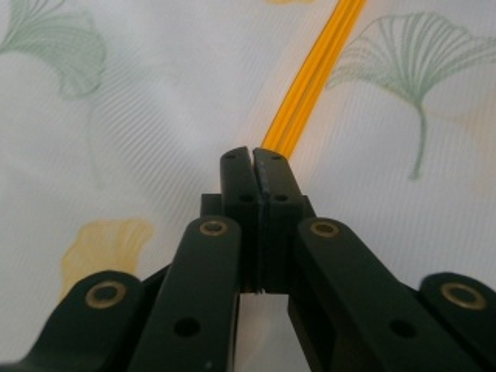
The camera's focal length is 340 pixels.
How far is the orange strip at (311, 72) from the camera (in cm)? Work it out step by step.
True size: about 1.0 cm
Edge pixels: (300, 67), (325, 79)
Size in the image = sqrt((325 - 300)^2 + (79 - 67)^2) = 28 px
Depth = focal length * true size / size in the image = 340 * 1.0 / 28 = 12.1 cm
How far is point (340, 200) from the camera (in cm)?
11.3
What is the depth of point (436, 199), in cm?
11.5
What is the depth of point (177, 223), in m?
0.11
